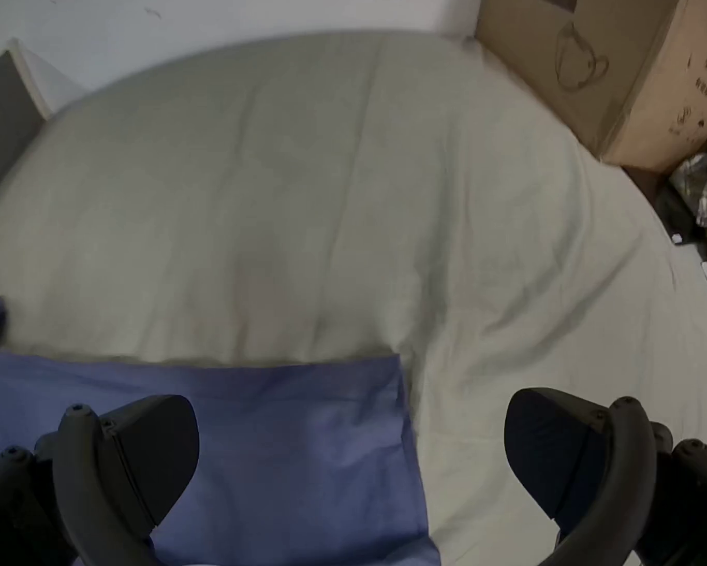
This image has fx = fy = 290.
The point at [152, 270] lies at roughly 9.3 inches from the camera.
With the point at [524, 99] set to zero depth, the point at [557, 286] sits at -6.7 inches.
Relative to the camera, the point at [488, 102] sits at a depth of 14.9 inches.
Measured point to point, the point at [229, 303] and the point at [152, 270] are 3.7 inches apart.
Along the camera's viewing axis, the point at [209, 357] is 7.9 inches out.
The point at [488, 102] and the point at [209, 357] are 19.8 inches apart.
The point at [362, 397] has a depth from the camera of 7.4 inches.
